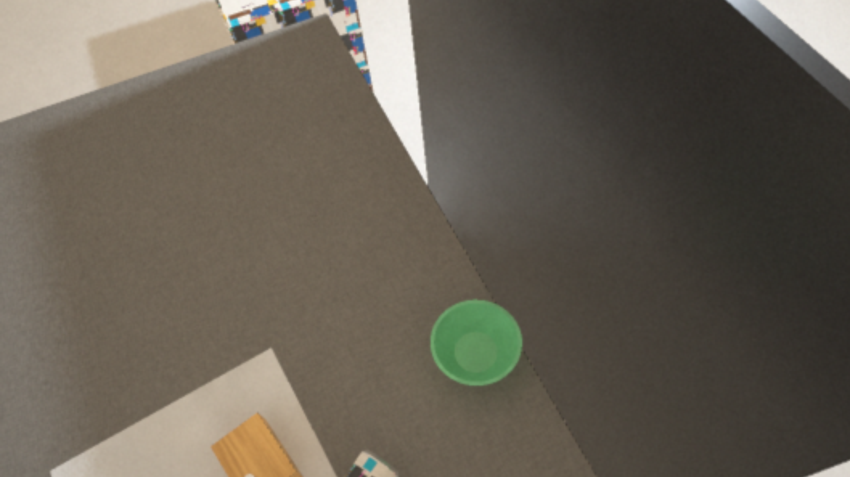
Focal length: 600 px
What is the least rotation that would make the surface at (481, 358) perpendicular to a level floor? ~90 degrees.
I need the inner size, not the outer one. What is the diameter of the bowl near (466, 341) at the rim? ~0.102 m.
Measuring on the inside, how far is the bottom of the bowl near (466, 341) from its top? ~0.036 m.
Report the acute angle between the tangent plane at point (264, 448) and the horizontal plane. ~0 degrees.
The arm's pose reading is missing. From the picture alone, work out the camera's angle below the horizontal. ~58 degrees.
